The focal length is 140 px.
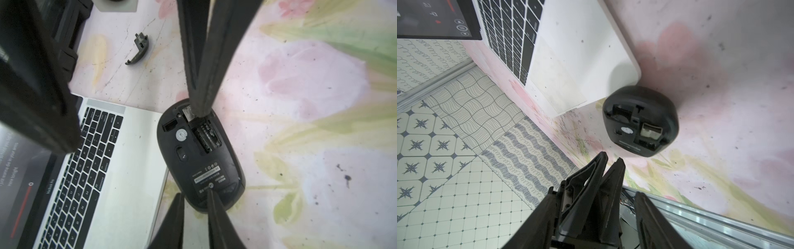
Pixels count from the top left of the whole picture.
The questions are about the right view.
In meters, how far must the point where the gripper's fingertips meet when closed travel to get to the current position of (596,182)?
0.049

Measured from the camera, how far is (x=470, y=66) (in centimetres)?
65.2

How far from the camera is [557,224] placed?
154 mm

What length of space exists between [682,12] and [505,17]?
0.666 ft

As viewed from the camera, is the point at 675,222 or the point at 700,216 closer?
the point at 700,216

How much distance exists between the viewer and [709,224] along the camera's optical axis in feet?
0.645

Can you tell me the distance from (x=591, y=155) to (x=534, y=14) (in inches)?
12.04

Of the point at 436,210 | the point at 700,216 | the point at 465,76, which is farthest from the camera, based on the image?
the point at 465,76

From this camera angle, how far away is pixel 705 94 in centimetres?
9.0

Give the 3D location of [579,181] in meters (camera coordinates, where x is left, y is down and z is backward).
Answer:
(0.018, 0.072, -0.181)

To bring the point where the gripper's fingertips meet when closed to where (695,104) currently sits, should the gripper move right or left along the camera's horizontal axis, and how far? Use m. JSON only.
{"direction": "right", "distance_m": 0.073}

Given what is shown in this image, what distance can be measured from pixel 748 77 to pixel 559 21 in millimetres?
134

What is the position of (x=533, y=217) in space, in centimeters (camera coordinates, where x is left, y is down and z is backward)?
(3.1, 4.6, -7.2)

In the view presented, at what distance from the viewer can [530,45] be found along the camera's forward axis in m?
0.181

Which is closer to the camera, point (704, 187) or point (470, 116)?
point (704, 187)

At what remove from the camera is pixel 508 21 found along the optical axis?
0.176 meters

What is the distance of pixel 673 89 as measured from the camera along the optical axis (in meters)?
0.102

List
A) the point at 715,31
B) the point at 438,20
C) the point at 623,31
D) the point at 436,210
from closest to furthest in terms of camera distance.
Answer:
the point at 715,31 < the point at 623,31 < the point at 438,20 < the point at 436,210

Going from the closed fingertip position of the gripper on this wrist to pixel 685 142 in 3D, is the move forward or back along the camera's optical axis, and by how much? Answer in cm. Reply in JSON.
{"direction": "forward", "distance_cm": 3.3}

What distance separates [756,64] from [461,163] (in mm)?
833

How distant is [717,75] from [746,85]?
1.4cm

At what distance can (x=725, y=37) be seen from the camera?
0.222 feet

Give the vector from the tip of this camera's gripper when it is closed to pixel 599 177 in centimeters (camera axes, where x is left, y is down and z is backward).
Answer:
(-0.5, 0.3, -4.9)

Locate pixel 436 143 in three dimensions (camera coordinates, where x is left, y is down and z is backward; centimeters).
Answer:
(63.8, 8.5, -56.4)

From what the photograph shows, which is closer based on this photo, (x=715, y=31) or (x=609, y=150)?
(x=715, y=31)

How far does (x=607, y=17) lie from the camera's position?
8.9cm

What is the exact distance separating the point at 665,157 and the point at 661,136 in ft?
0.260
